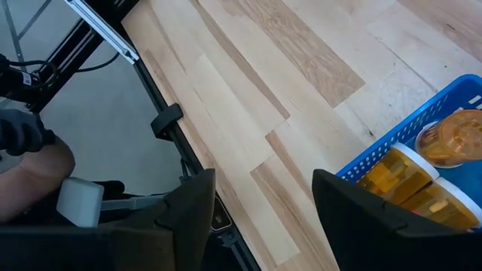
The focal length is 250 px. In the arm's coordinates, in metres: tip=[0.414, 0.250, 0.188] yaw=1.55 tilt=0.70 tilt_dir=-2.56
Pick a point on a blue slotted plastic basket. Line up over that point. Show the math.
Blue slotted plastic basket: at (459, 97)
Where the gripper would land: (323, 184)
Gap right in the picture ≈ 0.125 m
Gap up in the picture ≈ 0.075 m
Picture right, in the arm's axes = (cos(yaw), sin(yaw)) = (cos(1.55), sin(1.55)) = (0.021, 1.000)
Picture up, in the arm's axes = (-sin(yaw), cos(yaw)) = (-1.000, 0.021)
Move = gap right · picture right + gap up · picture up = 0.125 · (0.021, 1.000) + 0.075 · (-1.000, 0.021) = (-0.072, 0.127) m
New position = tip + move = (0.414, 0.250) + (-0.072, 0.127) = (0.342, 0.377) m
Length of the move = √((-0.072)² + 0.127²) = 0.146 m
Already lined up (within 0.02 m)? 0.146 ≥ 0.02, so no
